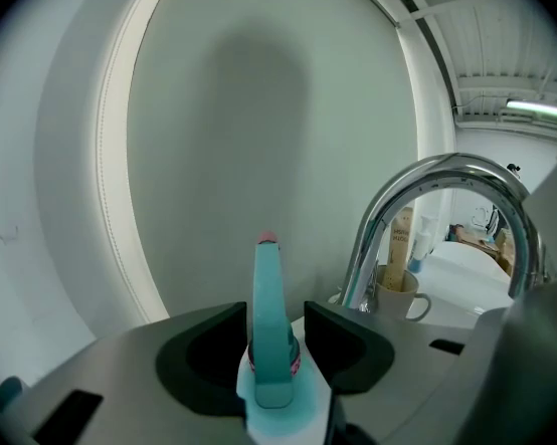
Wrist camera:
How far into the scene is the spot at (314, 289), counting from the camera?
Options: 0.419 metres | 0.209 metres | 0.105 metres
0.419 metres
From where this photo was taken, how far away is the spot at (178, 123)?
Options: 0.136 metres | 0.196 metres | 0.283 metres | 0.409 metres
0.196 metres
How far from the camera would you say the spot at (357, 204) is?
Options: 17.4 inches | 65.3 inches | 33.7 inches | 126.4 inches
17.4 inches
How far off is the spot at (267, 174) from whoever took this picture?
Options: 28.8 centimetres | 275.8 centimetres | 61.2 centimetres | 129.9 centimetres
28.8 centimetres
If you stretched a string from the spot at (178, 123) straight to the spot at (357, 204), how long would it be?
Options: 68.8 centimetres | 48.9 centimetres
48.9 centimetres
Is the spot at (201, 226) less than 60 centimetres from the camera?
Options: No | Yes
Yes
